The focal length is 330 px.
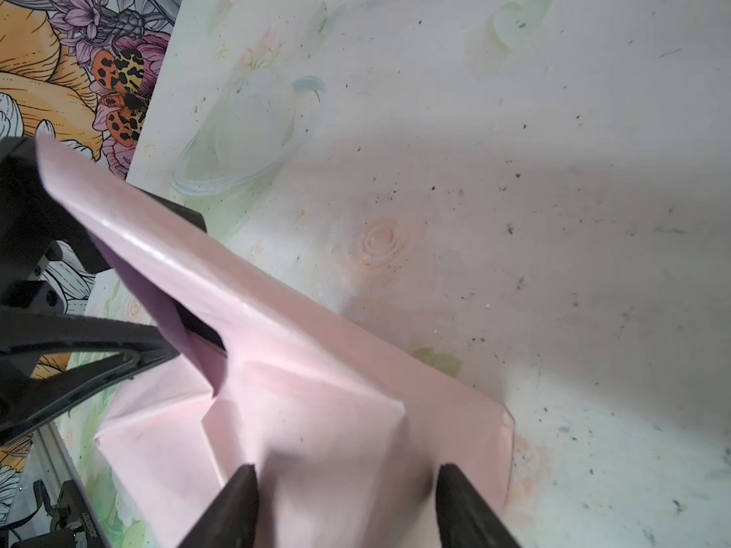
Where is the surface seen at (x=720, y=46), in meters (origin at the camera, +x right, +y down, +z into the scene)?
(0.163, -0.098, 0.170)

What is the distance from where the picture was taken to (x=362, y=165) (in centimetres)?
27.1

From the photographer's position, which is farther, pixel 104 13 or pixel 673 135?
pixel 104 13

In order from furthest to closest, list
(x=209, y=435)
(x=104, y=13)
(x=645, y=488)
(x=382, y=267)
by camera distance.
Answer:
(x=104, y=13)
(x=382, y=267)
(x=645, y=488)
(x=209, y=435)

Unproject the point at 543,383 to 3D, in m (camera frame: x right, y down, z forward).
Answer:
(0.090, 0.053, 0.172)

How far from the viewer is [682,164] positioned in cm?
16.5

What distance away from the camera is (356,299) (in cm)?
24.5

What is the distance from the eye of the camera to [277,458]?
0.085 meters

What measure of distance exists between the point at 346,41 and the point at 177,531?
355 mm

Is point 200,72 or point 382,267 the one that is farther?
point 200,72

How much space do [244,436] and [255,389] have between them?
0.043ft

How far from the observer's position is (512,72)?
8.74 inches

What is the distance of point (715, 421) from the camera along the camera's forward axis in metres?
0.139

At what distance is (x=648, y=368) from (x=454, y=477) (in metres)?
0.125

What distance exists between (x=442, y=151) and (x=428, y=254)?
0.069 m

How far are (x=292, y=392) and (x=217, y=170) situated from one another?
0.373 metres

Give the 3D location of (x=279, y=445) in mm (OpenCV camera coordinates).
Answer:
(-23, 43, 86)

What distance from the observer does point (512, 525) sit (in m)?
0.163

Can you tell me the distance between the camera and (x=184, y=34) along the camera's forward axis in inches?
21.23

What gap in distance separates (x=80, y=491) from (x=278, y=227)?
452mm

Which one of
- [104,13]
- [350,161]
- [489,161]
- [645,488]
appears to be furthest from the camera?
[104,13]

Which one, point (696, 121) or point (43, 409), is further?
point (696, 121)

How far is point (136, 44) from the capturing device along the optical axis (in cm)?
58.9
